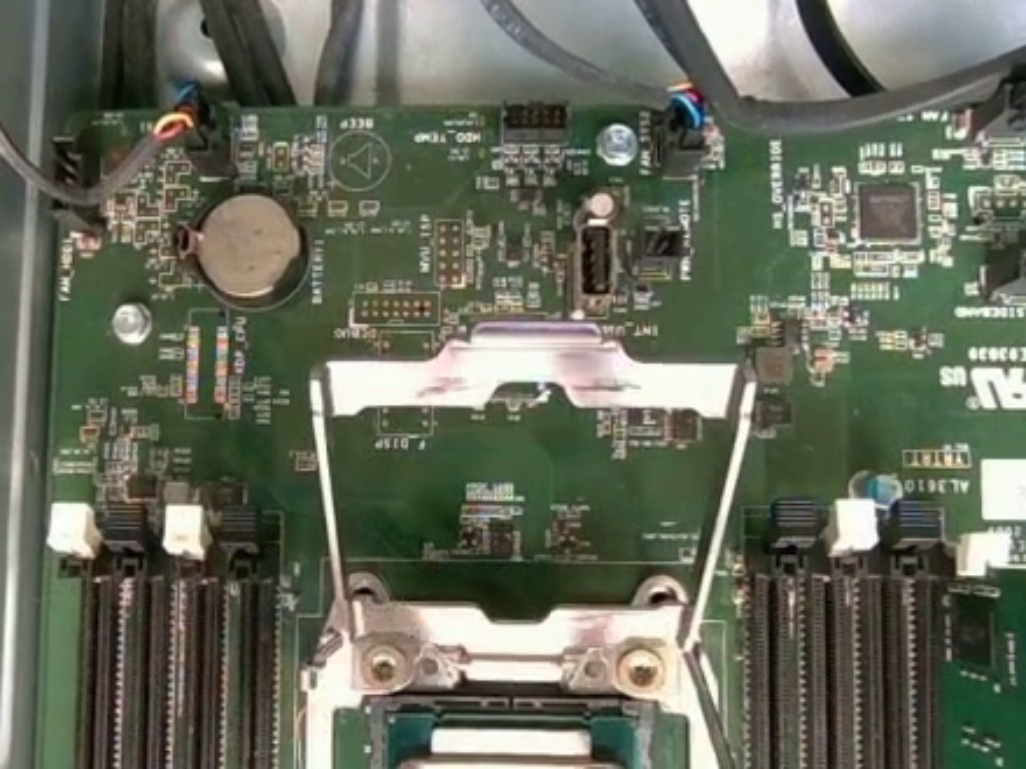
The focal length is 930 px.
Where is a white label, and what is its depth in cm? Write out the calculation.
Pixel: (1015, 483)
Endpoints: (1016, 460), (1016, 520)
Size in the image = 520 - 460 = 60 px
Physical size ≈ 1.1 cm
Depth = focal length × physical size / size in the image = 930 × 1.1 / 60 = 17.1 cm
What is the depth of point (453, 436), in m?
0.18
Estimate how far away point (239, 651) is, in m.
0.17
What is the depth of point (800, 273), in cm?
17.6
